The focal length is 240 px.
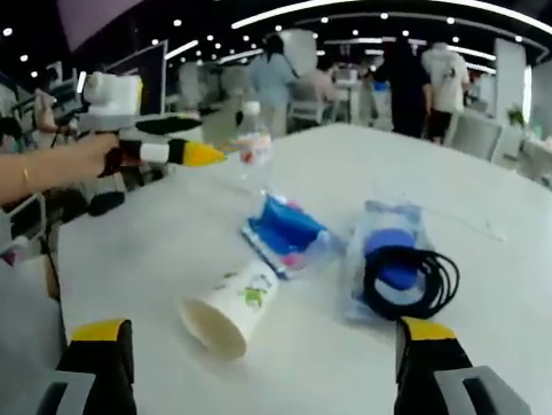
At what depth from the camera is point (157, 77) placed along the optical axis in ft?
1.780

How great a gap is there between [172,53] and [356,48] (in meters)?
3.925

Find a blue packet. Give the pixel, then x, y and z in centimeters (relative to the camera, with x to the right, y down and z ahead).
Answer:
[286, 231], at (1.5, 3.2, 32.7)

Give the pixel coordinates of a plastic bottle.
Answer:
[254, 148]

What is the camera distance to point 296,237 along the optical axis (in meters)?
0.315

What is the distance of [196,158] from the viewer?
26.7cm

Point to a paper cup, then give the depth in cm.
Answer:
(231, 310), 17.1 cm

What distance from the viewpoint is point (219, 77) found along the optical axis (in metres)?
4.604

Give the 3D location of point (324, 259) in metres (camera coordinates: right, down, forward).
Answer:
(0.063, 0.066, 0.302)

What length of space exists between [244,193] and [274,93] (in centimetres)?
262.2

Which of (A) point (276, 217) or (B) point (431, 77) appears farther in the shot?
(B) point (431, 77)

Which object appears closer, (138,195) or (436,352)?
(436,352)

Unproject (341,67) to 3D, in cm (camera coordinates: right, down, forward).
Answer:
(96.2, -200.8, 297.4)

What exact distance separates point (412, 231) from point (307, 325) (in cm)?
21.6

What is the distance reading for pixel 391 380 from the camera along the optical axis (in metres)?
0.155

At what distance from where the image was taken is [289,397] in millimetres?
154

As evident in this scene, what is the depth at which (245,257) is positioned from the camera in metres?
0.314

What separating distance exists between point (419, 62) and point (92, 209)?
2884 millimetres

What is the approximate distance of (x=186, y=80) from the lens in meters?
4.425

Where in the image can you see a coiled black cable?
(412, 281)
